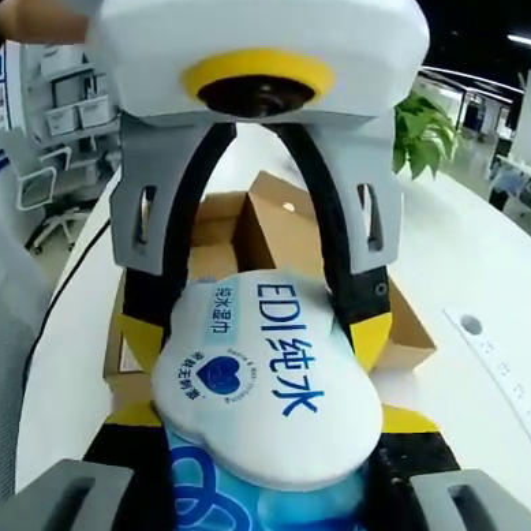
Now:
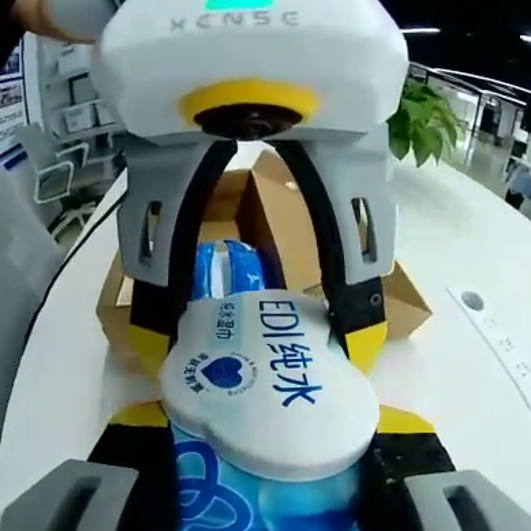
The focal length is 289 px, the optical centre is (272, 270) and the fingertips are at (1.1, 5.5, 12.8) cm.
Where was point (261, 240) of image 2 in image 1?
[259, 262]
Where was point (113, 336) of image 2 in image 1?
[118, 389]
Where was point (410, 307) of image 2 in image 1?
[413, 349]
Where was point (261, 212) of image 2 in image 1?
[258, 232]
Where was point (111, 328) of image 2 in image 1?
[119, 389]
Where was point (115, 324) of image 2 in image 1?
[123, 385]
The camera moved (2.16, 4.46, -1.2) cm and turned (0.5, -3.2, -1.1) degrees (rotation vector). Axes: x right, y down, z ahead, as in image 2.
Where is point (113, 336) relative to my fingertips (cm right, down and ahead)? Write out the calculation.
Match in image 1: (118, 389)
Lens distortion: too large to triangulate
Depth by eye ≈ 20.7 cm
Right of the camera ≈ -13.0 cm
Down from the camera ≈ 5.4 cm
From the fingertips = (right, down, depth) − fingertips = (-13.0, 5.4, 20.7) − (1.1, 5.5, 12.8) = (-14.1, -0.1, 7.9) cm
Between the fingers? no
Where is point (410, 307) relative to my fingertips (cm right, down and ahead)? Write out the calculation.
Match in image 1: (413, 349)
Lens distortion: too large to triangulate
Depth by eye ≈ 24.4 cm
Right of the camera ≈ 12.7 cm
Down from the camera ≈ 3.4 cm
From the fingertips = (right, down, depth) − fingertips = (12.7, 3.4, 24.4) − (1.1, 5.5, 12.8) = (11.6, -2.1, 11.6) cm
Between the fingers? no
